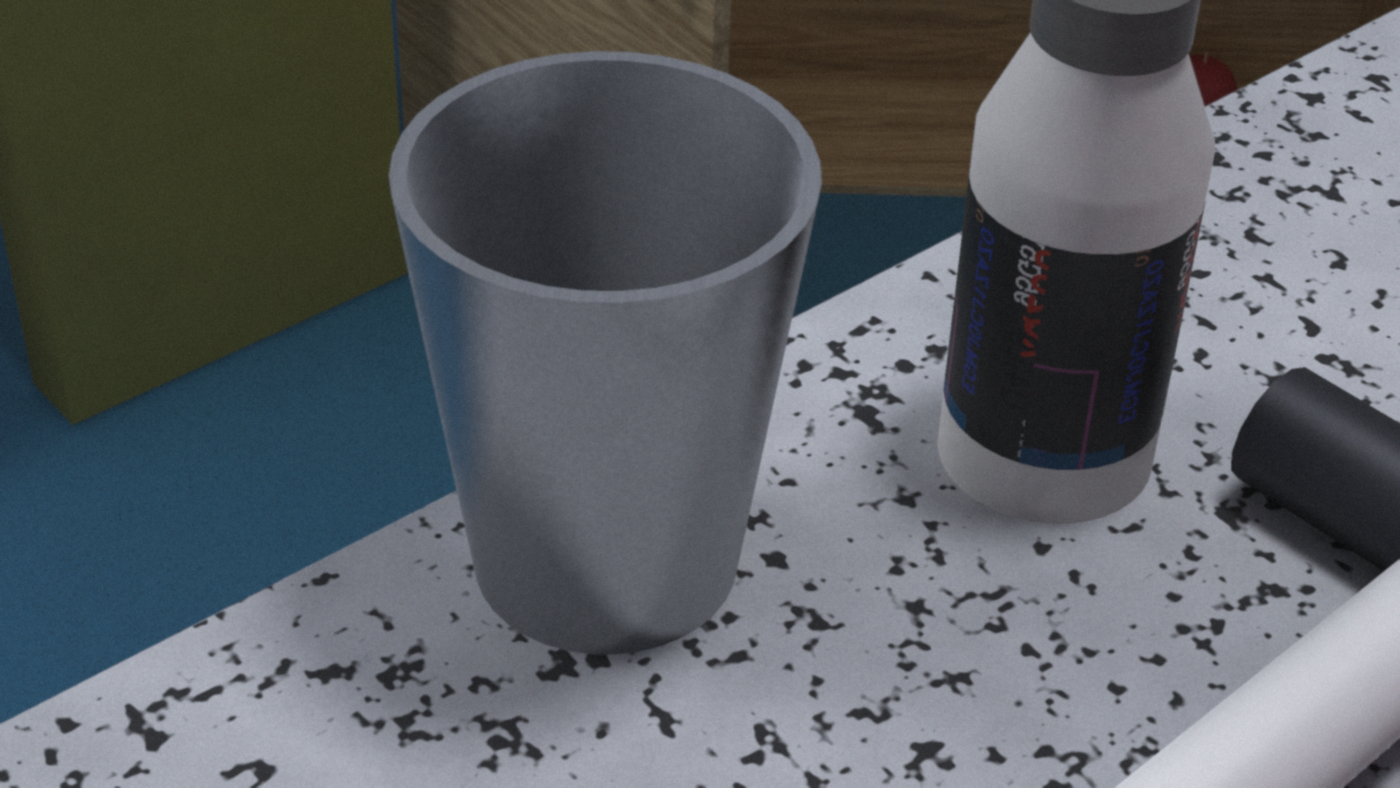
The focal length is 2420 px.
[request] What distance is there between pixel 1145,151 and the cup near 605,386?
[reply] My estimate is 0.111 meters.
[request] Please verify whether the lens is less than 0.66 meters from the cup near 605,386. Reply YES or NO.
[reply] YES
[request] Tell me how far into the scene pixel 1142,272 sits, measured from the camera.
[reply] Pixel 1142,272 sits about 0.456 meters away.
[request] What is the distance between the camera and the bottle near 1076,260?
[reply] The depth is 0.453 meters.
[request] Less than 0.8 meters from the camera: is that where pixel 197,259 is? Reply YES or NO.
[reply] NO
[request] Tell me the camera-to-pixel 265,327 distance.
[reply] Roughly 1.920 meters.
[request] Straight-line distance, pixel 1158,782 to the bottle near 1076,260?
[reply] Around 0.100 meters.
